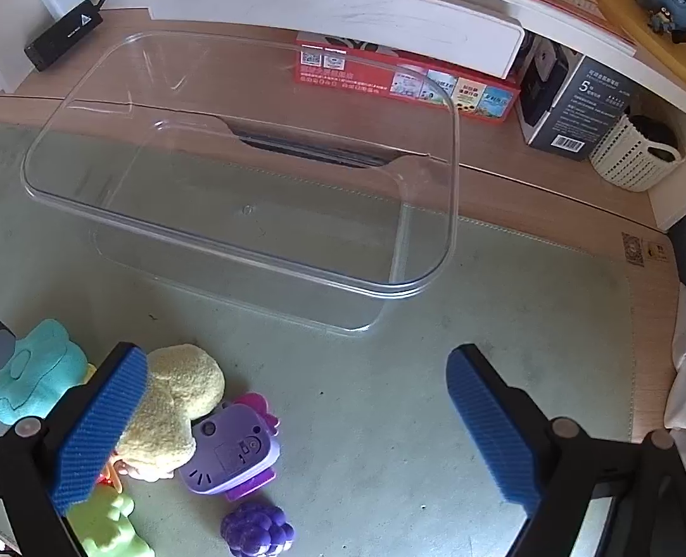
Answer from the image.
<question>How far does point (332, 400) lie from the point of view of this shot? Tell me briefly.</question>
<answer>Roughly 9.1 in from the viewpoint.</answer>
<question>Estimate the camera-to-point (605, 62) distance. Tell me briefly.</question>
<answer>I'd say 7.4 in.</answer>
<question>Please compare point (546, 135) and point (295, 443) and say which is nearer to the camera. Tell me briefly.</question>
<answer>Going with point (295, 443).</answer>
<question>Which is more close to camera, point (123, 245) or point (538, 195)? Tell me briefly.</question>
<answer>Point (123, 245) is the nearer one.</answer>
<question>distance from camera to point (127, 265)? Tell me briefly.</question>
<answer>It's about 9.5 in away.</answer>
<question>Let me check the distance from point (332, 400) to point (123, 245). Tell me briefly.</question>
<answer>approx 7.1 in</answer>
